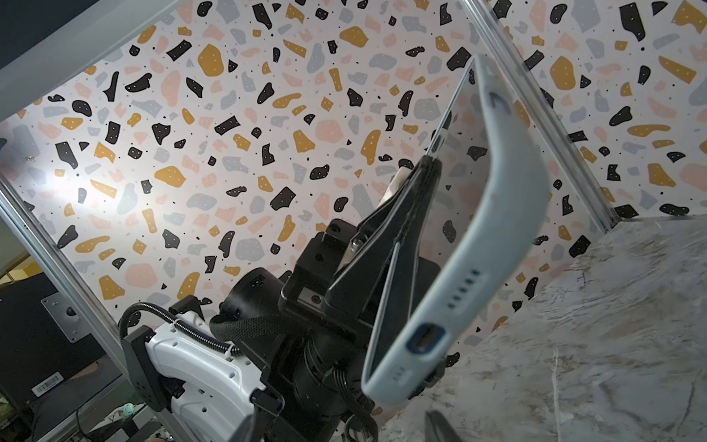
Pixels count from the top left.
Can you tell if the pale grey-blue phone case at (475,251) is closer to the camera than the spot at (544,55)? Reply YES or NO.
YES.
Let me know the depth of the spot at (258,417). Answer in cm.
25.9 centimeters.
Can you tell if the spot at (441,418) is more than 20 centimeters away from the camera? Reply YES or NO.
NO.
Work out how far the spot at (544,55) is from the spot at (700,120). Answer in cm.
28.7 centimeters.
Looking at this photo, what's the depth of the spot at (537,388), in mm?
497 millimeters.
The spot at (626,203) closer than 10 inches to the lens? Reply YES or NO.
NO.
